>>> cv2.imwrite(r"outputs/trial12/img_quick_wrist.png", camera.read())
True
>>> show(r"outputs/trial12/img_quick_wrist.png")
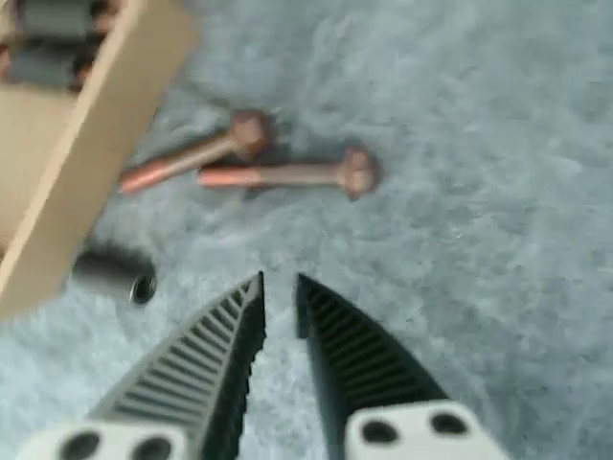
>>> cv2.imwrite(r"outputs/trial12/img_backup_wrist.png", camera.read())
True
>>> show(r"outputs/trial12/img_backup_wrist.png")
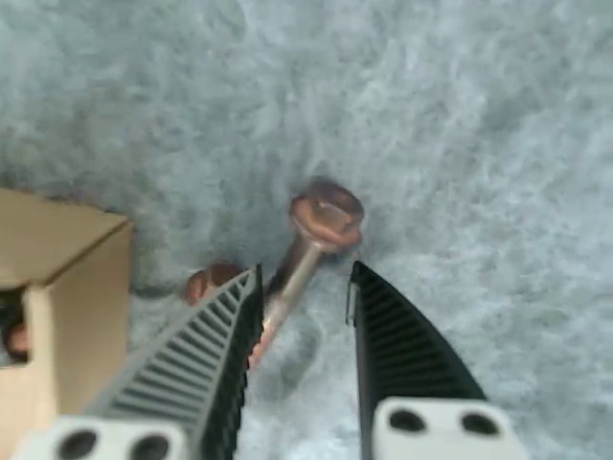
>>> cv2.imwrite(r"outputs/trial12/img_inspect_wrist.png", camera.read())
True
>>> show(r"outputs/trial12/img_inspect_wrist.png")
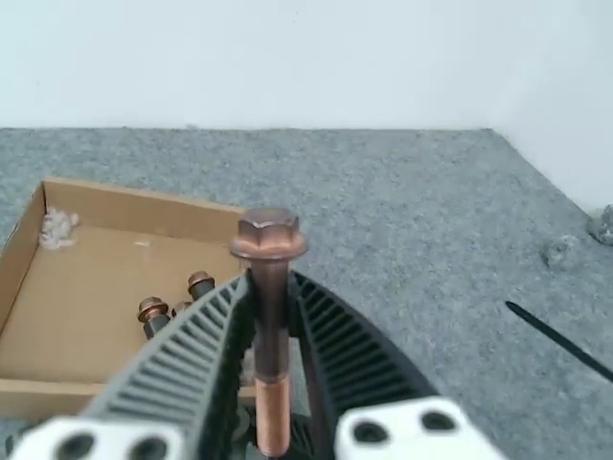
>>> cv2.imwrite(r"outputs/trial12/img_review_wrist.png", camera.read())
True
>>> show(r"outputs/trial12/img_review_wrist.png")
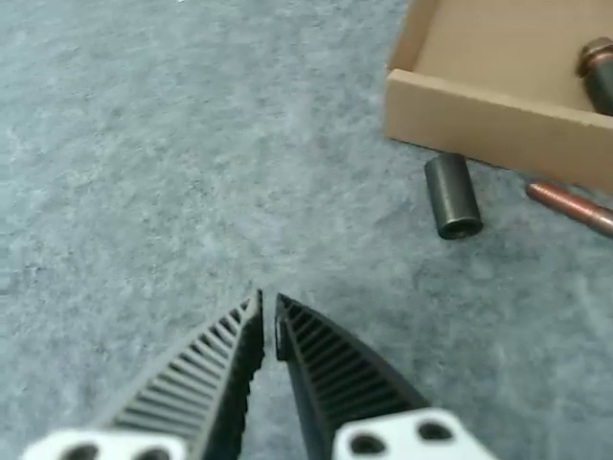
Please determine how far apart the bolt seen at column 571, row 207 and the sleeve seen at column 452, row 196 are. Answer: 1.9 inches
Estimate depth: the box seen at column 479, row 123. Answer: The camera is 6.8 inches from the box seen at column 479, row 123.
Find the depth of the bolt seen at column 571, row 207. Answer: That's 7.1 inches.
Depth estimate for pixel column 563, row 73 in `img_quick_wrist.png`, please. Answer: Around 5.6 inches.
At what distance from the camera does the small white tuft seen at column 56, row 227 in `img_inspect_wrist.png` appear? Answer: It's roughly 12.3 inches from the lens.
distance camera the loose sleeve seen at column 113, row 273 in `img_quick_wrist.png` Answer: It's about 7.7 inches away.
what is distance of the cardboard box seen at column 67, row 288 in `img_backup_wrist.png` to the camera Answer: About 4.1 inches.
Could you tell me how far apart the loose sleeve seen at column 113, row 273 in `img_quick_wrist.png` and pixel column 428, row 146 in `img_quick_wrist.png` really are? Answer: Roughly 5.8 inches in a straight line.
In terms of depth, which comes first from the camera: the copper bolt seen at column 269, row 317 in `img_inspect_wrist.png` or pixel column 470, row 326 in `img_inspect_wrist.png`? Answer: It's the copper bolt seen at column 269, row 317 in `img_inspect_wrist.png`.
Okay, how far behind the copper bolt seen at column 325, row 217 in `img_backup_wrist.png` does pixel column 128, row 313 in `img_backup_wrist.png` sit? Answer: The gap is 1.3 inches.
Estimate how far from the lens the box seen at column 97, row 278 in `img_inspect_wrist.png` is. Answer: About 12.2 inches.
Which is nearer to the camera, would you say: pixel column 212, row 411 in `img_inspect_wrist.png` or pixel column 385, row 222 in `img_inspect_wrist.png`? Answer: pixel column 212, row 411 in `img_inspect_wrist.png`
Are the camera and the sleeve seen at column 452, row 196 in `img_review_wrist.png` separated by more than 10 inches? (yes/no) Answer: no
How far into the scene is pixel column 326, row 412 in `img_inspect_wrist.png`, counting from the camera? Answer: The camera is 3.1 inches from pixel column 326, row 412 in `img_inspect_wrist.png`.
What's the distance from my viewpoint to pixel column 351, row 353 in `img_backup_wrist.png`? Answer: The camera is 5.5 inches from pixel column 351, row 353 in `img_backup_wrist.png`.
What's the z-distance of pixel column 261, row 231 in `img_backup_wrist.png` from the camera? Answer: Looks like 5.1 inches.
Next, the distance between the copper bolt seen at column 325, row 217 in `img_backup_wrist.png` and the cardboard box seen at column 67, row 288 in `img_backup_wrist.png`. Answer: 2.6 inches or so.
